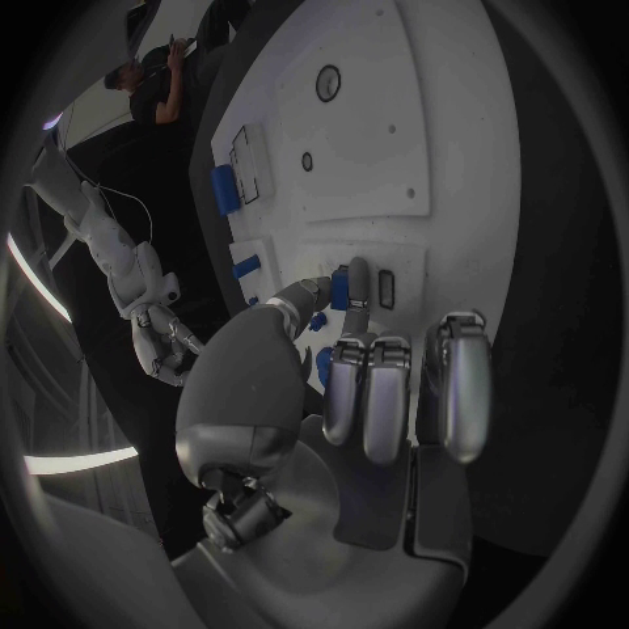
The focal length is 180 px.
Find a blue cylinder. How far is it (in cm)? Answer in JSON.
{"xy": [223, 182], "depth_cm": 20.8}
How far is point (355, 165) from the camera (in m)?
0.096
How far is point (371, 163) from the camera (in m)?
0.089
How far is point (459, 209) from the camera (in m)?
0.070
